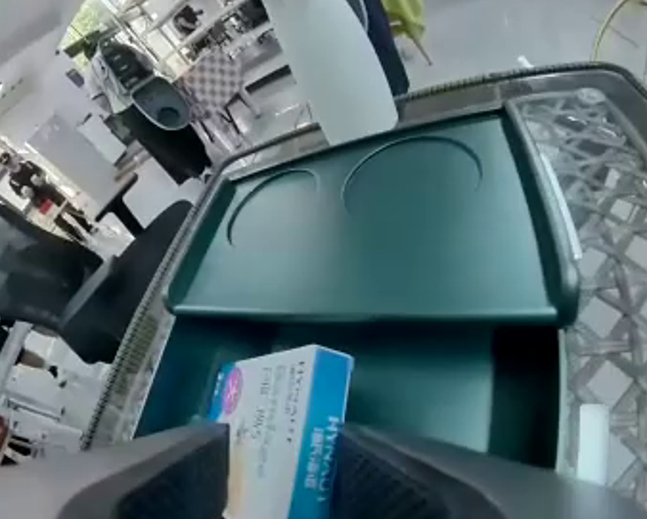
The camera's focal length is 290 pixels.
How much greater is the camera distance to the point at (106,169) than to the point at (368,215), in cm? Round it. 445
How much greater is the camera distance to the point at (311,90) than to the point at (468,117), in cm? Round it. 11
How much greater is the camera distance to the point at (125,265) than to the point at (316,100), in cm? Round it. 63
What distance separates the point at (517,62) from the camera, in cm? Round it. 144
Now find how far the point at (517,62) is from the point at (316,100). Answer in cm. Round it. 196
